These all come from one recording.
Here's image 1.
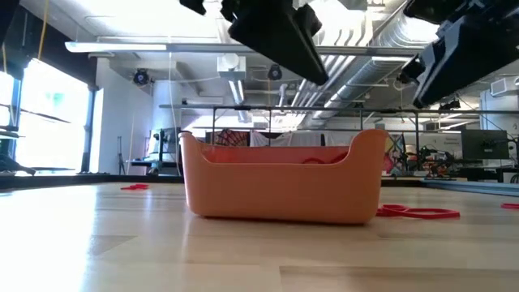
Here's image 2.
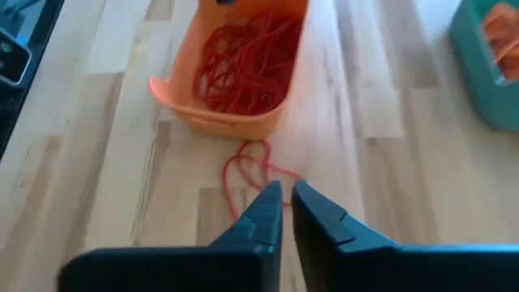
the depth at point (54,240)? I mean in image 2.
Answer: Around 20.5 centimeters.
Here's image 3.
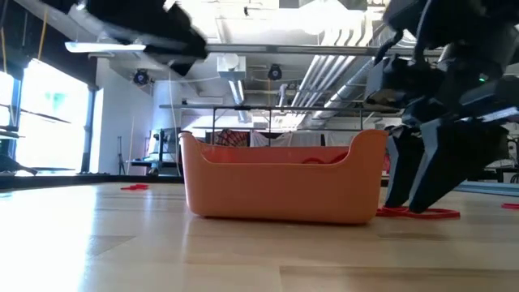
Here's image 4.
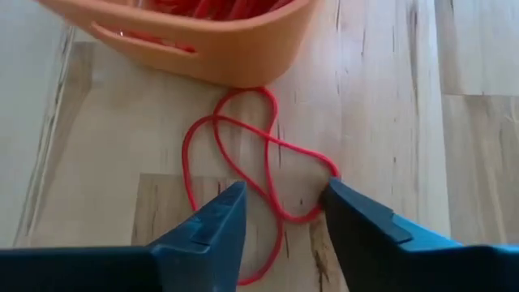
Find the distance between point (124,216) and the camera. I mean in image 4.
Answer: Approximately 11.1 centimeters.
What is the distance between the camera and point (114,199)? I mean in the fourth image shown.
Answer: It's roughly 11.3 centimeters from the lens.
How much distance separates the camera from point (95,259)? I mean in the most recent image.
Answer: About 3.4 centimeters.
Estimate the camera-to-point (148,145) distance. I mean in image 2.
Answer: About 23.4 centimeters from the camera.
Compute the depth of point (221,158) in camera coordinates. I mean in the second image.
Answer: Roughly 22.7 centimeters.
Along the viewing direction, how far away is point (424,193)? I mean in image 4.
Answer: The depth is 10.8 centimeters.
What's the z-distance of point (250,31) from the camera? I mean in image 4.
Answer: 6.7 centimeters from the camera.
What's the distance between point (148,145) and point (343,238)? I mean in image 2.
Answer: The distance is about 21.2 centimeters.
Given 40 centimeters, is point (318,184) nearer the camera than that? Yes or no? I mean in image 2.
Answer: Yes.
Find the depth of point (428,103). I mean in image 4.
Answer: Roughly 11.4 centimeters.
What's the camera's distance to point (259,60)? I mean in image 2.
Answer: I'd estimate 25.0 centimeters.
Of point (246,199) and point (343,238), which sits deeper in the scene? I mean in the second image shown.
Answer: Point (246,199) sits farther back.
